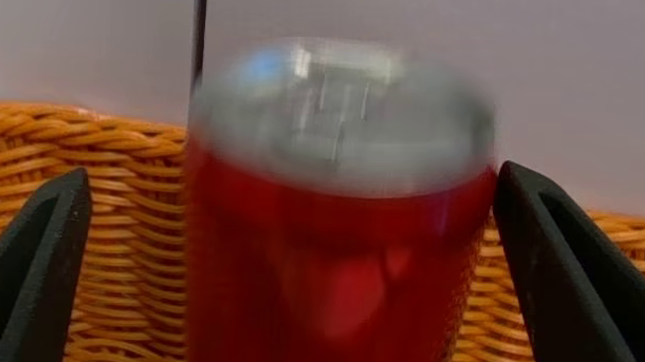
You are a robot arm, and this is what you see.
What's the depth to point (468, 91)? 20.4 centimetres, roughly.
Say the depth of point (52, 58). Its depth is about 21.3 centimetres.
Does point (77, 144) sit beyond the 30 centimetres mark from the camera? no
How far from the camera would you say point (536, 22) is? I'd estimate 19.3 centimetres.
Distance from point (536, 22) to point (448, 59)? 2.4 centimetres or so.
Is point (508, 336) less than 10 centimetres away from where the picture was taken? no
